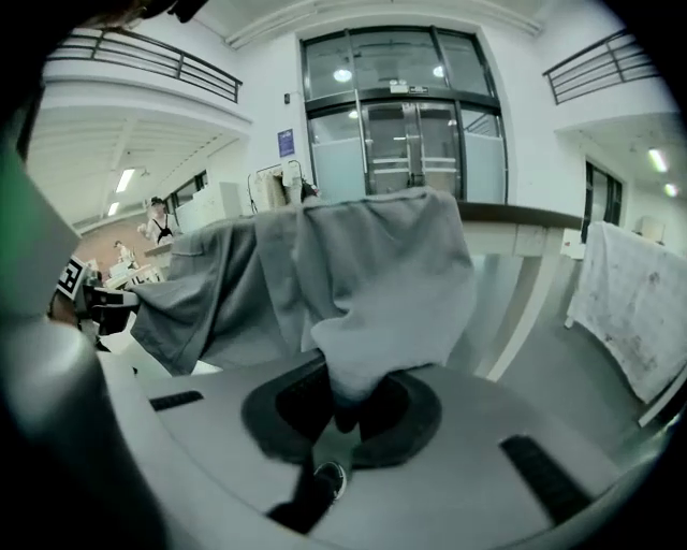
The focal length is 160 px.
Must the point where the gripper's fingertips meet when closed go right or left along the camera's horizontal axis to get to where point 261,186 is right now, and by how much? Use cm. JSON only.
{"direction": "left", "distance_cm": 129.0}

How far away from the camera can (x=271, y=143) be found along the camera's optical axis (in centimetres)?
221.5

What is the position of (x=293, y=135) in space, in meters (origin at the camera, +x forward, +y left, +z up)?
(2.121, 0.847, 2.159)

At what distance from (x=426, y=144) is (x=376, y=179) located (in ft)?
3.40

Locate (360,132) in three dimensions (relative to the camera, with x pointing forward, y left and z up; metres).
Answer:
(2.166, -0.231, 2.213)

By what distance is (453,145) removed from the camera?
1.97 meters

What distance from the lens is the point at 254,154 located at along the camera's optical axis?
7.648ft

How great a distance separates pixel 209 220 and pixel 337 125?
2.96m

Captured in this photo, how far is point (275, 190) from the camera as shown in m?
2.13

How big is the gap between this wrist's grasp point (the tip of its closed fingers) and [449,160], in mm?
3187

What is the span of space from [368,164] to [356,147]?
37.3 cm

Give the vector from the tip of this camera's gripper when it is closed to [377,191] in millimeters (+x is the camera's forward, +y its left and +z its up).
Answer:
(2460, -539, 1363)

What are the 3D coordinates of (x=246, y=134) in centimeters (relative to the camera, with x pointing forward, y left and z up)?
(211.7, 177.5, 239.6)

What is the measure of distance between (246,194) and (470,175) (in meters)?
4.06

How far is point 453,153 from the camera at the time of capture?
6.630 feet

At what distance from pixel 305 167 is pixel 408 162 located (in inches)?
65.90

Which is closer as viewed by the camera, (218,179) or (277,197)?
(277,197)

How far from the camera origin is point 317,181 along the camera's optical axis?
270.2 cm

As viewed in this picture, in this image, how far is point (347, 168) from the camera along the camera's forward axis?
8.252 feet

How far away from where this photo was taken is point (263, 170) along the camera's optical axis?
2276 mm

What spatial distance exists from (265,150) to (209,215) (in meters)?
1.62

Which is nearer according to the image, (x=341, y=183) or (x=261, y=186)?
(x=261, y=186)

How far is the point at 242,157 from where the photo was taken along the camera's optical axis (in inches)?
93.77
